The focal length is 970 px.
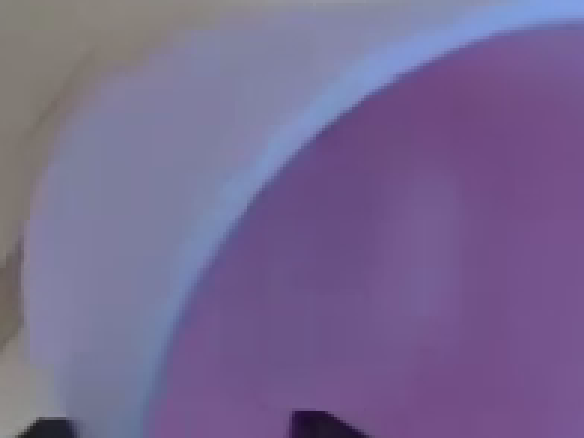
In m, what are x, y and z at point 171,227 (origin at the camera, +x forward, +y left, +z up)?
(0.087, 0.011, -0.001)

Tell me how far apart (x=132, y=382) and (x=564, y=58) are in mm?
68

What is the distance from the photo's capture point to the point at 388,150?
17.1 cm

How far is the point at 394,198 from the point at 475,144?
0.02 m

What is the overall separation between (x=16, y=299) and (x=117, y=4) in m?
0.05

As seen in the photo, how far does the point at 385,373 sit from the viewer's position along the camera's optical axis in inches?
6.98

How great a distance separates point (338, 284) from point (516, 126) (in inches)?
1.75

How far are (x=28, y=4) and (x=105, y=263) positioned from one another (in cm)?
7.1

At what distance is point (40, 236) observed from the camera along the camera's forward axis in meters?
0.15

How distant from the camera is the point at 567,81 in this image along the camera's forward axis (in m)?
0.13

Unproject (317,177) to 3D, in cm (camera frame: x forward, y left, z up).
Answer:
(17.3, -0.3, 0.7)

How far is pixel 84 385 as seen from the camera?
0.10 meters

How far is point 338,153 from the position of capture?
0.17 m

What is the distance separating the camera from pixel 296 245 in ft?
0.58

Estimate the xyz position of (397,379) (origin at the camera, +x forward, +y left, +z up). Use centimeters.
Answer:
(17.6, -1.8, -2.9)

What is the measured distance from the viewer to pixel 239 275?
0.569 feet

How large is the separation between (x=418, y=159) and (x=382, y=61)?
0.09 meters

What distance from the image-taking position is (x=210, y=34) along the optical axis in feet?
0.50
